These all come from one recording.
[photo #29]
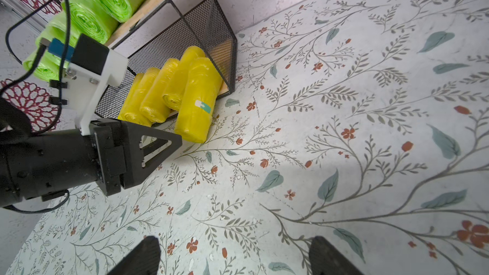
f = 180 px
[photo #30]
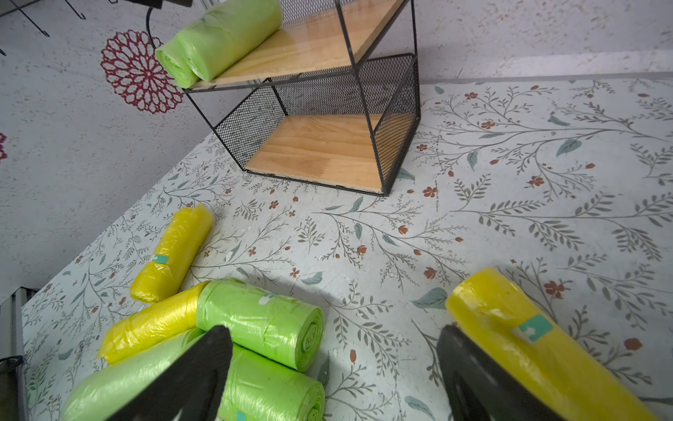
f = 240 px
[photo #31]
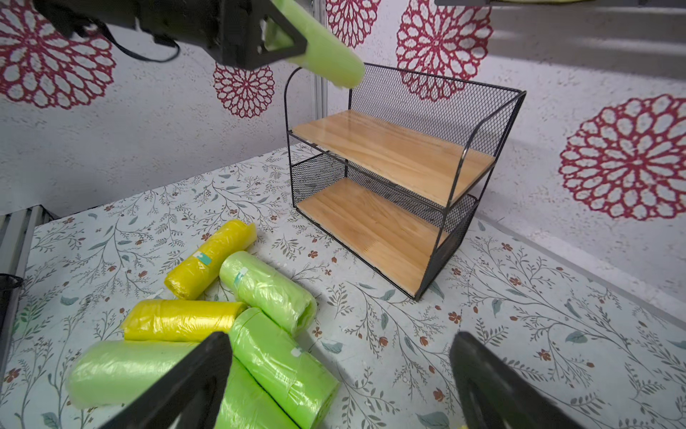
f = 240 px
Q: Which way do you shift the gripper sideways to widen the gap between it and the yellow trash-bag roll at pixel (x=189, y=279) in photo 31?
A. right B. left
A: A. right
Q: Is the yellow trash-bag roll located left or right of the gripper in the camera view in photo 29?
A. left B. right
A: A. left
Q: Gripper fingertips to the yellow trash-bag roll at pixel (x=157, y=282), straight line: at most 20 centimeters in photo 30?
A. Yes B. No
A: B. No
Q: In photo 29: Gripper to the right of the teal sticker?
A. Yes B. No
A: A. Yes
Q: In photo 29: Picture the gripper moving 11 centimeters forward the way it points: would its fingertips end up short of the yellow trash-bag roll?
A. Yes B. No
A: A. Yes
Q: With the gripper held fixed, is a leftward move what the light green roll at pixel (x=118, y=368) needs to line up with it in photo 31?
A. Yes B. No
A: B. No
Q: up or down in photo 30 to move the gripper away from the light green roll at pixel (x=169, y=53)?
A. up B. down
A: B. down
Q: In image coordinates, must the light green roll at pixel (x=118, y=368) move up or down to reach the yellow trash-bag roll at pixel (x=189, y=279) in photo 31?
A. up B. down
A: A. up
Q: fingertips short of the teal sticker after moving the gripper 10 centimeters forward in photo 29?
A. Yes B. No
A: A. Yes
